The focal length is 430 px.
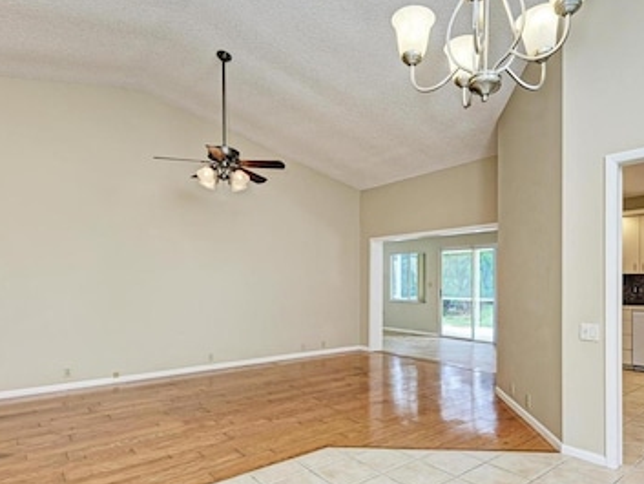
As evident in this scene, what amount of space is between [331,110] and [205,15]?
5.78 ft

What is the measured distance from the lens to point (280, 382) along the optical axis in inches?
214

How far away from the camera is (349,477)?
9.02 ft

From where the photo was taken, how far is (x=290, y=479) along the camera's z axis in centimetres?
276

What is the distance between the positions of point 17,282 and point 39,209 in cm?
85

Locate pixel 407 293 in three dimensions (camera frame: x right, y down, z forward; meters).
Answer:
(2.16, 1.31, 10.40)

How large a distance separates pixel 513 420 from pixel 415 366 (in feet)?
8.45

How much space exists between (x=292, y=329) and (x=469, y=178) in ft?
11.8

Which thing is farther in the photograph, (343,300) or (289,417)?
(343,300)

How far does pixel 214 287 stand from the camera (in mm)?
6352

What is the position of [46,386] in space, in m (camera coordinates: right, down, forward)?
(-3.10, 1.68, 5.12)

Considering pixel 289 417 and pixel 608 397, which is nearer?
pixel 608 397

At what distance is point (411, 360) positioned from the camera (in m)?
6.68

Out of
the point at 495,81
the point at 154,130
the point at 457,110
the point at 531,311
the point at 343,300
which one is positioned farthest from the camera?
the point at 343,300

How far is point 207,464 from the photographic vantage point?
3.05 metres

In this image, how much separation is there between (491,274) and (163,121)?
667 cm

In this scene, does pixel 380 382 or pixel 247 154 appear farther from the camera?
pixel 247 154

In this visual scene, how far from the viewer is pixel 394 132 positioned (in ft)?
18.7

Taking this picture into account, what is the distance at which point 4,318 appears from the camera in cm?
502

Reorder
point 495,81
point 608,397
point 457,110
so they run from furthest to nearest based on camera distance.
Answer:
point 457,110 → point 608,397 → point 495,81

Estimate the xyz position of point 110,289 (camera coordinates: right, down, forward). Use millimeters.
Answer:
(-2578, 630, 5600)

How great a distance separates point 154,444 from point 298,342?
371 cm

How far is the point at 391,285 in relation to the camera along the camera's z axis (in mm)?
10893
